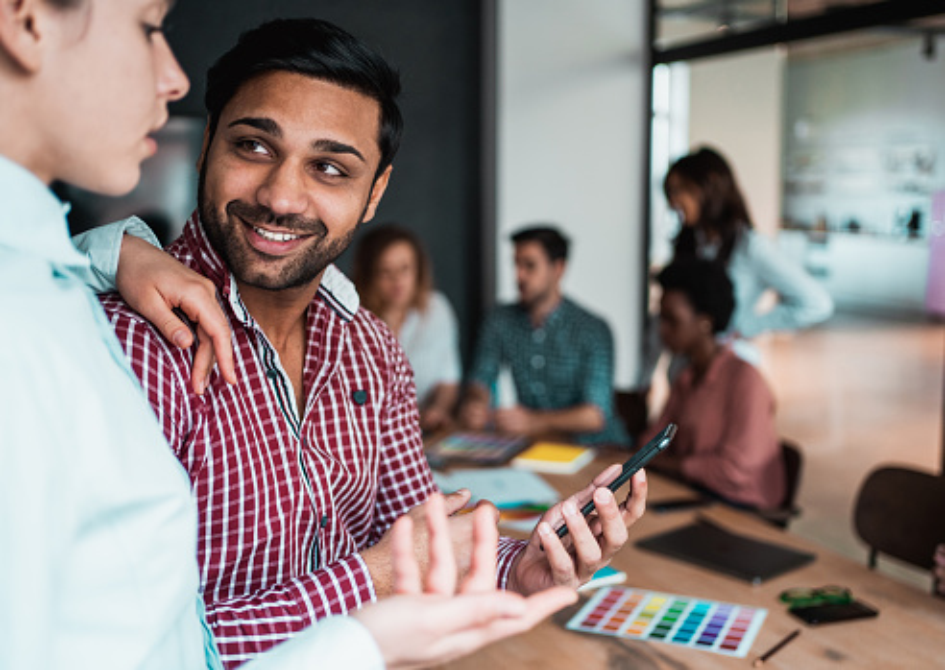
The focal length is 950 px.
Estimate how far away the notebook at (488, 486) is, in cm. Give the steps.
Edge pixels: (438, 487), (553, 488)
Physical size parallel to the image plane ≈ 31.9 cm
Size in the image = sqrt((553 - 438)^2 + (488 - 487)^2) = 115 px
Distance from the camera = focal length * physical size / size in the image = 950 * 31.9 / 115 = 263.5 cm
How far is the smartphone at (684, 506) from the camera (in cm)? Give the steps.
Edge pixels: (648, 508), (712, 500)
Physical size parallel to the image plane ≈ 17.0 cm
Size in the image = sqrt((712 - 648)^2 + (508 - 500)^2) = 64 px
Distance from the camera = focal length * physical size / size in the image = 950 * 17.0 / 64 = 252.3 cm
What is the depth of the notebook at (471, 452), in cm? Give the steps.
Edge pixels: (425, 451), (528, 446)
Physical size parallel to the image plane ≈ 33.9 cm
Size in the image = sqrt((528 - 425)^2 + (451 - 446)^2) = 103 px
Distance from the camera = focal length * physical size / size in the image = 950 * 33.9 / 103 = 312.7 cm
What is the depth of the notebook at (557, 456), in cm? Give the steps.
Edge pixels: (517, 455), (590, 462)
Physical size parallel to the image plane ≈ 22.9 cm
Size in the image = sqrt((590 - 517)^2 + (462 - 455)^2) = 73 px
Distance from the camera = focal length * physical size / size in the image = 950 * 22.9 / 73 = 298.0 cm
